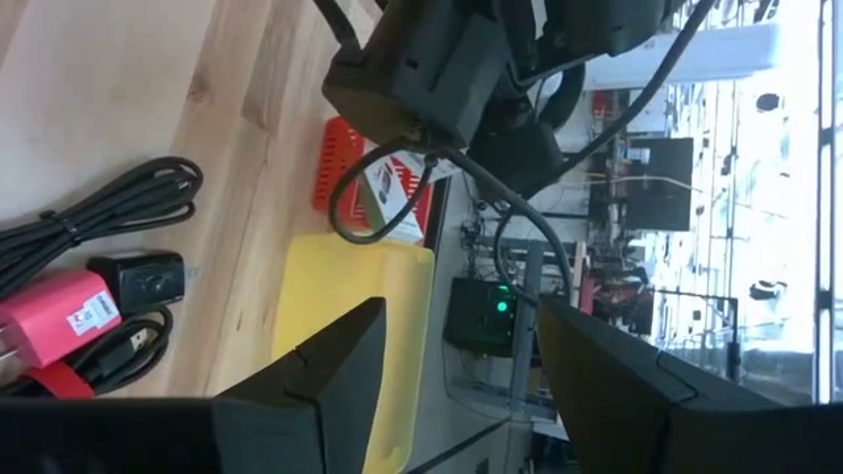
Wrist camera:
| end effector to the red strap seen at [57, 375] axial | 0.08 m |
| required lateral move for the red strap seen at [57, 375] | left |
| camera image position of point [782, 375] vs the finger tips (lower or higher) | lower |
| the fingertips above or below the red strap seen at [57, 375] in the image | above |
